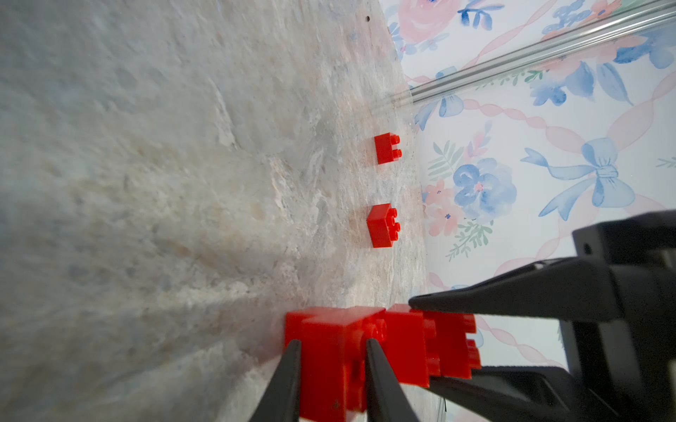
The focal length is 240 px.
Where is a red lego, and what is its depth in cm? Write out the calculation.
Position in the image: (386, 139)
Endpoints: (386, 133), (390, 161)
Size in pixels = sqrt((390 - 386)^2 + (161 - 133)^2) = 28 px
Actual size: about 3.2 cm
Distance from the camera = focal length * actual size / size in pixels = 240 * 3.2 / 28 = 27.4 cm
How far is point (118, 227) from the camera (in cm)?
6.4
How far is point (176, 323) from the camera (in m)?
0.074
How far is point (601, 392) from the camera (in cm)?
10.9
